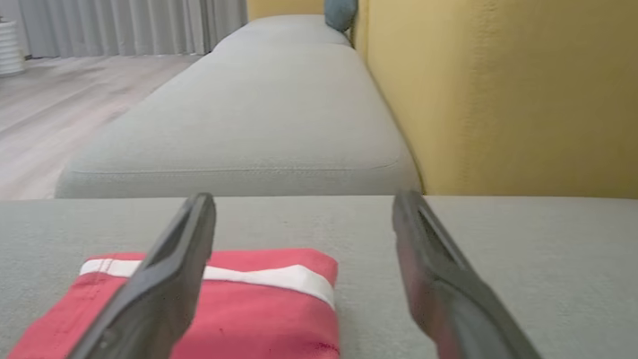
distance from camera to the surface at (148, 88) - 8.3 feet
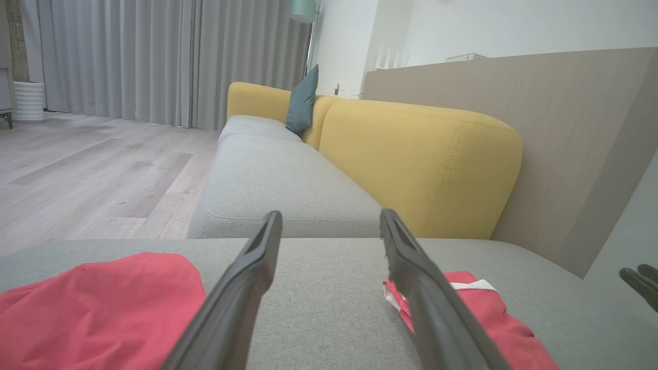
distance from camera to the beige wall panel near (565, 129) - 2.2 feet
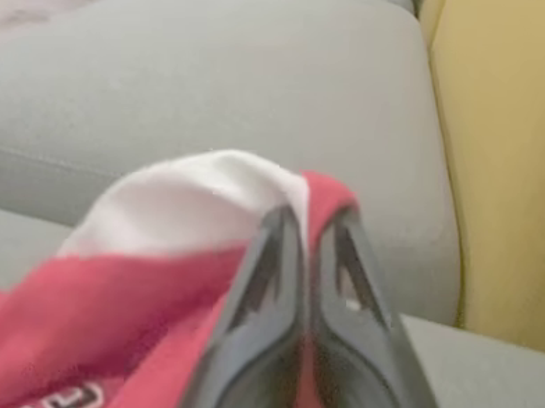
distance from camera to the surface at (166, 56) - 2.6 feet
